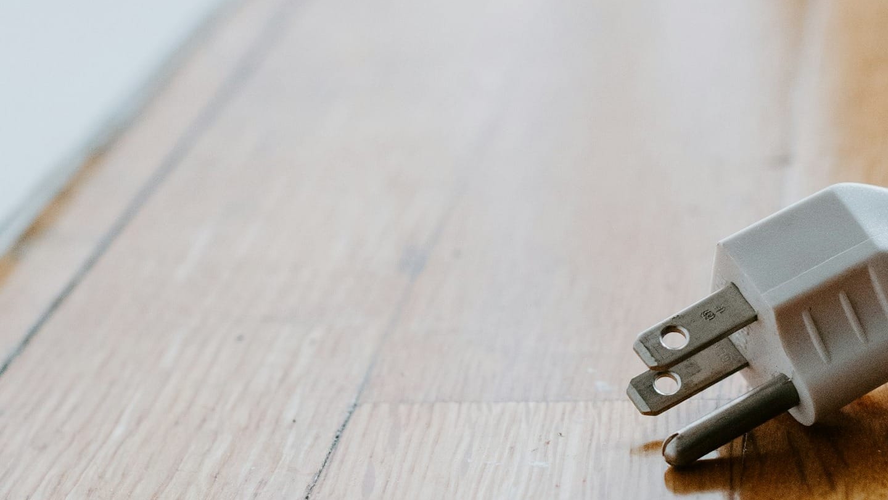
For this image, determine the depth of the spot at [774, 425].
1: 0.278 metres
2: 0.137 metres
1
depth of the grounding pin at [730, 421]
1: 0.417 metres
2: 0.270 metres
2
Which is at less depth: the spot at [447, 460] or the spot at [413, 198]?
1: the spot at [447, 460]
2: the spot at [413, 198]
1
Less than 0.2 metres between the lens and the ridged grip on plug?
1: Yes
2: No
2
